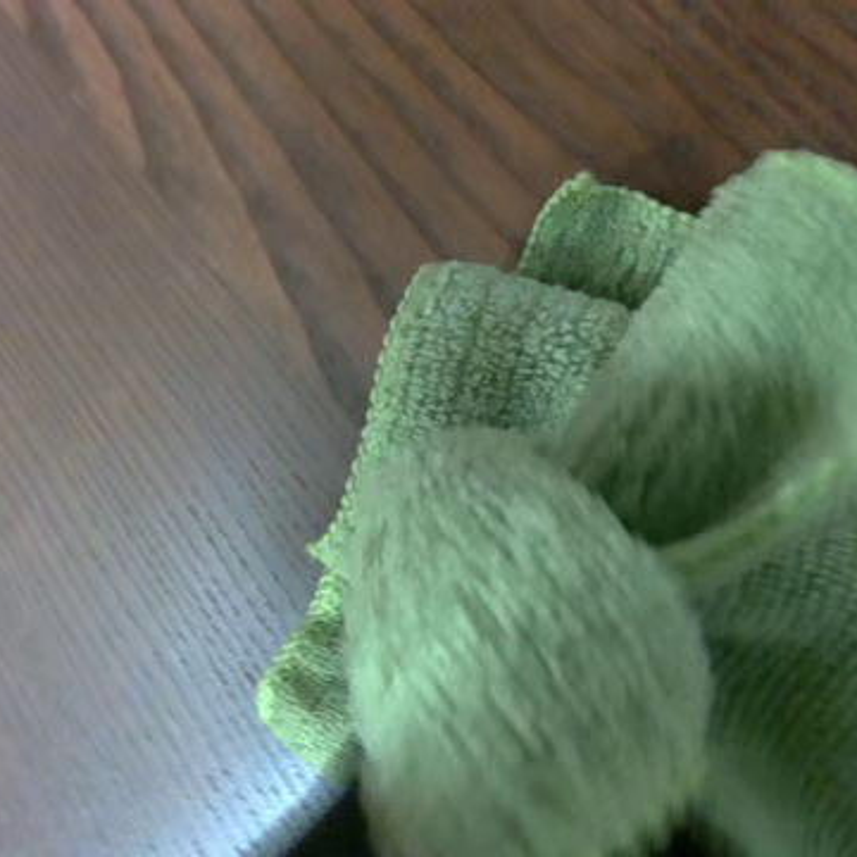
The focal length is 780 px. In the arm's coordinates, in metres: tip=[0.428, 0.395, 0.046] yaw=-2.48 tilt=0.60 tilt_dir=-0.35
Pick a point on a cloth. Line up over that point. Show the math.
Cloth: pixel (789, 546)
Where the gripper would land: (583, 632)
Offset right in the image ≈ 0.035 m
Offset up in the image ≈ 0.019 m
Image right, in the arm's axes = (cos(yaw), sin(yaw)) = (cos(-2.48), sin(-2.48)) = (-0.789, -0.614)
Image up, in the arm's axes = (-sin(yaw), cos(yaw)) = (0.614, -0.789)
Move = offset right · image right + offset up · image up = 0.035 · (-0.789, -0.614) + 0.019 · (0.614, -0.789) = (-0.016, -0.036) m
Goal = tip + move = (0.428, 0.395) + (-0.016, -0.036) = (0.412, 0.359) m
Distance to move = √((-0.016)² + (-0.036)²) = 0.039 m
Already lined up (within 0.02 m)? 0.039 ≥ 0.02, so no
